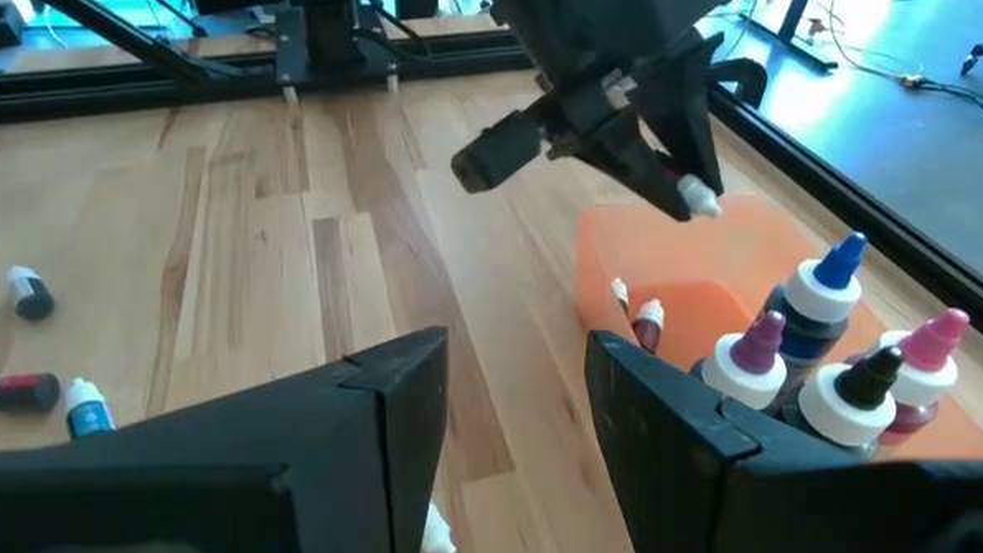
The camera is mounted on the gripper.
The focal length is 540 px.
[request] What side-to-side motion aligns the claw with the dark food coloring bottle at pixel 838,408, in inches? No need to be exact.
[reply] 5 in right, more or less.
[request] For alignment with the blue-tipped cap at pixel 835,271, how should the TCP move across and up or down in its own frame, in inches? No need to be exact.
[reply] Move 6 in right and 1 in down.
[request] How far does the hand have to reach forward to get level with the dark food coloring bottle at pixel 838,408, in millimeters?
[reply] 65 mm along the approach axis.
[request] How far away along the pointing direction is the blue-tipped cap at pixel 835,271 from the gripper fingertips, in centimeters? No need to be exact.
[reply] The blue-tipped cap at pixel 835,271: 12 cm.
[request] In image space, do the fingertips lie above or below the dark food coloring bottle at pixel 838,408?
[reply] The fingertips appear above the dark food coloring bottle at pixel 838,408 in the photo.
